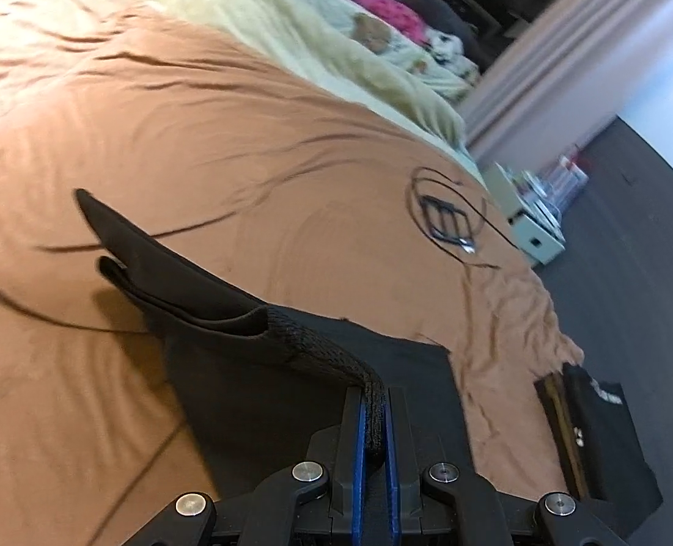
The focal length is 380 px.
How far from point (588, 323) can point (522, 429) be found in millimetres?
1184

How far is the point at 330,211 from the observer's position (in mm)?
573

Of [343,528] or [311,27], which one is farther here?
[311,27]

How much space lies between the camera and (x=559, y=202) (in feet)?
5.149

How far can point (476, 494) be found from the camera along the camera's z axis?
5.9cm

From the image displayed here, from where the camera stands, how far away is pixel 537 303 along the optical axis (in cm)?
80.9

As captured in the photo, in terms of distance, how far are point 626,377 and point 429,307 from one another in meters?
1.226

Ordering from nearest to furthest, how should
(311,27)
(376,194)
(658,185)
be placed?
(376,194)
(311,27)
(658,185)

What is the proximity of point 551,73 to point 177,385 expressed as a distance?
170.3 centimetres

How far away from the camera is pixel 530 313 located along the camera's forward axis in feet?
2.479

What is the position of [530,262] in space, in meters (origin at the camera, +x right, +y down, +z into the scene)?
(0.905, -0.060, 1.578)

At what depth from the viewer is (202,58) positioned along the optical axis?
599mm

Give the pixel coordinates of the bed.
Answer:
(63,133)

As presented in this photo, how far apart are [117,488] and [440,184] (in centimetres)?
81.9

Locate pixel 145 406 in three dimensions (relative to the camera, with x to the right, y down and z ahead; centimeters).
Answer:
(-15.4, 10.2, 25.5)

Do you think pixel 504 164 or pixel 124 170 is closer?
pixel 124 170

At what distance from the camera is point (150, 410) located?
256 millimetres

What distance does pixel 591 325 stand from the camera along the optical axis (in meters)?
1.338
